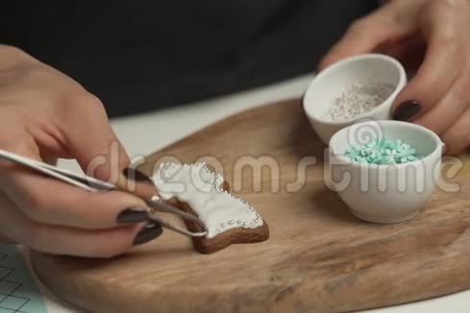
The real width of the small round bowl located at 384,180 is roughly 6.0 centimetres.
